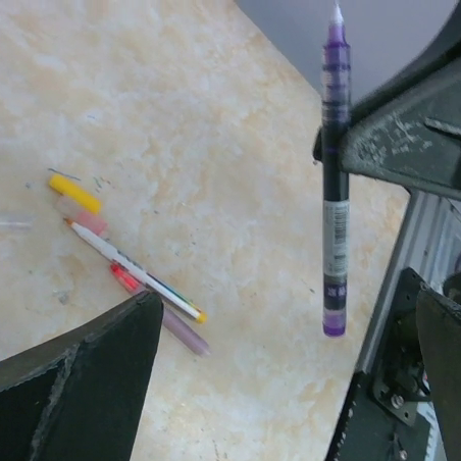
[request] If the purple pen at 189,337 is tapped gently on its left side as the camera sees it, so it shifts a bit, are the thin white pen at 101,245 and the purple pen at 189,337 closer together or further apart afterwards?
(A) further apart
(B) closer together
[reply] A
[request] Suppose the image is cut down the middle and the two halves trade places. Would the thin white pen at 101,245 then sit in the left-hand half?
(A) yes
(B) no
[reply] B
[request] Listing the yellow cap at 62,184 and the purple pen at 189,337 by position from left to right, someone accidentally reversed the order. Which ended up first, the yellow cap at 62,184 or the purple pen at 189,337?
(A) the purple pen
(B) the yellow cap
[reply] A
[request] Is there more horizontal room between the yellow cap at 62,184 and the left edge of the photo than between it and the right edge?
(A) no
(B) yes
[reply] A
